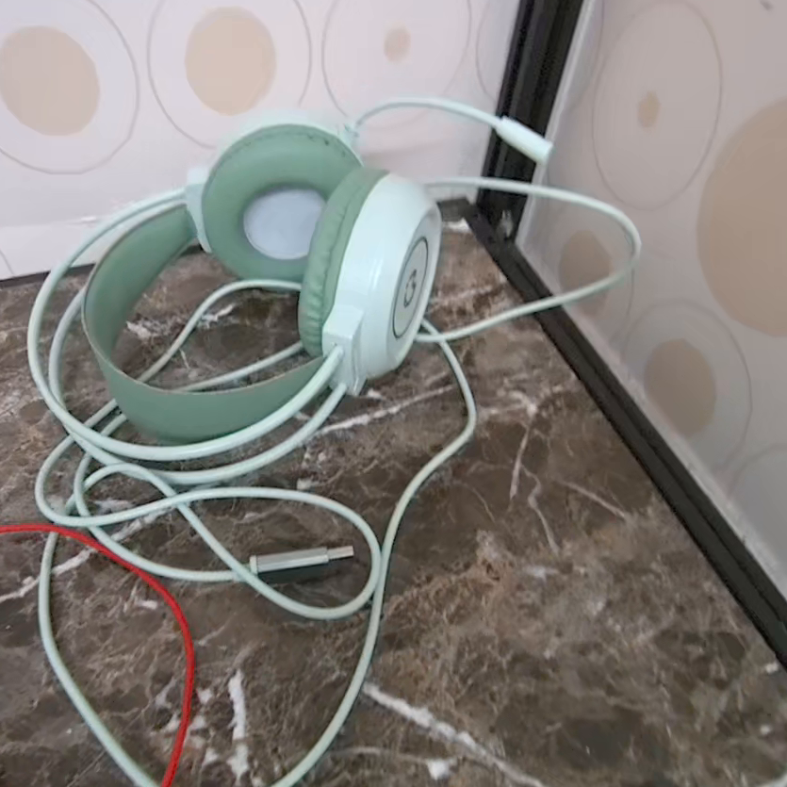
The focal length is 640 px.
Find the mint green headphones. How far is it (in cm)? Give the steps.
Position in the image: (363, 264)
Opposite edges: (126, 416), (402, 177)
Span in the image = √((402 − 126)² + (416 − 177)²) = 365 px
True span ≈ 17.0 cm
Distance = focal length × true span ÷ span in the image = 640 × 17.0 ÷ 365 = 29.8 cm
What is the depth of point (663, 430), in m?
0.414
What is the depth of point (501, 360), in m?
0.378
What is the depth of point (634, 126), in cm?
38.5
